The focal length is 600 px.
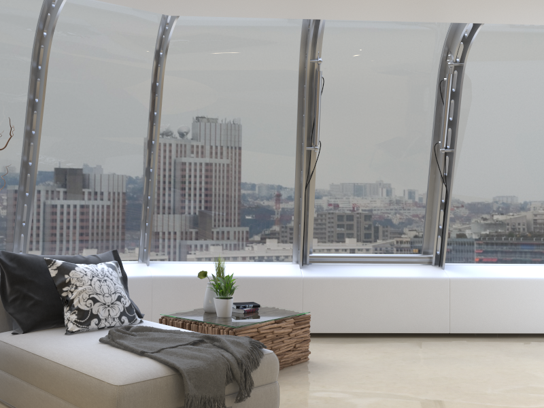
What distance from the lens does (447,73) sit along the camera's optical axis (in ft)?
19.7

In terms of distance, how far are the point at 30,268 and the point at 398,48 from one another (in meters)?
4.05

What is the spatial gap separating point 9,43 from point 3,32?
0.33ft

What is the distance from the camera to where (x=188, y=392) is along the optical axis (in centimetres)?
317

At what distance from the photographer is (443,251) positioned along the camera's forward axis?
6.47 metres

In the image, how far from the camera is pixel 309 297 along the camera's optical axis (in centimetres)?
624

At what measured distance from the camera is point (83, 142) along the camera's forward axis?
19.5 ft

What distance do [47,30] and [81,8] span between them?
1.23ft

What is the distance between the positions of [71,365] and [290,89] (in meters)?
3.79

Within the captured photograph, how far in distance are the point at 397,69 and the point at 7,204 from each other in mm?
4086

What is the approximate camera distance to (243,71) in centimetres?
618

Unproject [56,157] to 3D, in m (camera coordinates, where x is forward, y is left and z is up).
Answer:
(5.86, 2.09, 0.45)

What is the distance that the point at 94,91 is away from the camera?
5867 millimetres

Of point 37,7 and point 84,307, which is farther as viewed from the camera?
point 37,7

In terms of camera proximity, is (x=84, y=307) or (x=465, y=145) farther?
(x=465, y=145)

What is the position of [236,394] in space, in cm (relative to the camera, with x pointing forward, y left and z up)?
(353, 20, -111)

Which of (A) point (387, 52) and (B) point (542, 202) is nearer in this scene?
(A) point (387, 52)

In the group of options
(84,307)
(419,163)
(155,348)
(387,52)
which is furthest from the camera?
(419,163)

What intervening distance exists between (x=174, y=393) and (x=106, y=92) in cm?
361

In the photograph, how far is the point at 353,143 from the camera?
6432mm

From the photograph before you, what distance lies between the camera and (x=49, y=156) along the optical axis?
5.82 meters

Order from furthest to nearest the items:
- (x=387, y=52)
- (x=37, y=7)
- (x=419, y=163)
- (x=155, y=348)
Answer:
(x=419, y=163)
(x=387, y=52)
(x=37, y=7)
(x=155, y=348)

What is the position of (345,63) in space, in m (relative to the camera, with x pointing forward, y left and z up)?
(6.18, -0.75, 1.45)
